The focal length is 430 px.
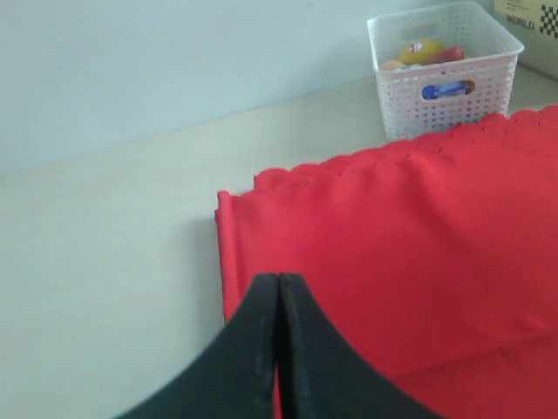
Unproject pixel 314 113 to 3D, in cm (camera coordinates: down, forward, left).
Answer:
(-10.9, 61.4, -5.3)

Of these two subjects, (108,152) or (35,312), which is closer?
(35,312)

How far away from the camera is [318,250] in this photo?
0.37 m

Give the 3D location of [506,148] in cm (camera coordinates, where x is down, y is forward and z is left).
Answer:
(-4.1, 43.0, -22.8)

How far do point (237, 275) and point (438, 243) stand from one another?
16.8 centimetres

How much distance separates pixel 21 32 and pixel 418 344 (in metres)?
0.58

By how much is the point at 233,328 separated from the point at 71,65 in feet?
1.98

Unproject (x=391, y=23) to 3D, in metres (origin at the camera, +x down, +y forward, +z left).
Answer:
(-0.237, 0.613, -0.162)

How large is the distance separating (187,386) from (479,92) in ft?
1.53

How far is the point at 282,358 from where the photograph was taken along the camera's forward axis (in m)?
0.10

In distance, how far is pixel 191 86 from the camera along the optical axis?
63.3 centimetres

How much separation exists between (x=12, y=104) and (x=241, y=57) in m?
0.33

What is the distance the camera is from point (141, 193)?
53.6cm

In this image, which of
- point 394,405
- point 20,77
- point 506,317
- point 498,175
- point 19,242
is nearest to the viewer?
point 394,405

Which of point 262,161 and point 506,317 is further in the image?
point 262,161

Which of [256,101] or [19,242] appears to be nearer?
[19,242]

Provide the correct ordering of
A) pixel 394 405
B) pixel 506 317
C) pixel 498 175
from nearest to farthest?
pixel 394 405, pixel 506 317, pixel 498 175

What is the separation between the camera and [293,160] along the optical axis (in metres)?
0.52

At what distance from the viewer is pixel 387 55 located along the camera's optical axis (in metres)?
0.64

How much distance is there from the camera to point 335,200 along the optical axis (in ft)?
1.38

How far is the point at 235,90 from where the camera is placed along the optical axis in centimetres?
64.9

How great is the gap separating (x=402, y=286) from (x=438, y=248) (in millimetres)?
49

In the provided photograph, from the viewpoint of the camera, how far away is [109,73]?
1.980 ft
